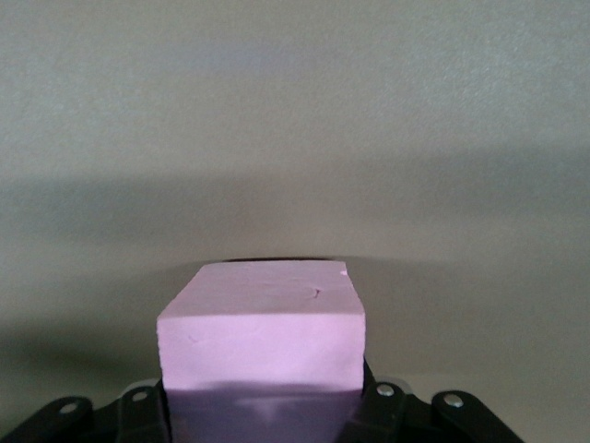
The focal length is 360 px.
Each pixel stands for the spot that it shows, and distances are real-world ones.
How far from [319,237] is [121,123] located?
10.5 centimetres

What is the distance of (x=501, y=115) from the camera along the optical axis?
16.1cm

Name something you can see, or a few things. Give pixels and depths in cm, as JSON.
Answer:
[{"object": "pink block", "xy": [261, 337], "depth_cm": 10.8}]

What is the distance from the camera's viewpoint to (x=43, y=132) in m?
0.162

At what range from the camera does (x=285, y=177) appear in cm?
16.8

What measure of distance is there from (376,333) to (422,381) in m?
0.039

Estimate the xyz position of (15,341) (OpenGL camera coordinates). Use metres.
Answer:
(-0.149, -0.062, -0.186)

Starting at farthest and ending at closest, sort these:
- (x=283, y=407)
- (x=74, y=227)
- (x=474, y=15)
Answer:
(x=74, y=227) → (x=474, y=15) → (x=283, y=407)

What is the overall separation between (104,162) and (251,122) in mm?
71

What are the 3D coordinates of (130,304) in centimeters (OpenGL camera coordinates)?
(-8.5, -4.1, -18.1)

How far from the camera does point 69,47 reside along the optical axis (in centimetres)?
15.4

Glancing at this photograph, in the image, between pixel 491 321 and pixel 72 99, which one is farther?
pixel 491 321

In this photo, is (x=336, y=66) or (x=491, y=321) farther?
(x=491, y=321)

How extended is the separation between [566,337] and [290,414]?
160 millimetres

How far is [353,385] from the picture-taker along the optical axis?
0.110 meters

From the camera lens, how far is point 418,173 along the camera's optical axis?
167 millimetres

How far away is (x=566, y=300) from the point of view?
7.11 inches

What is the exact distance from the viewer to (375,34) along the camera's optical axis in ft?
0.504
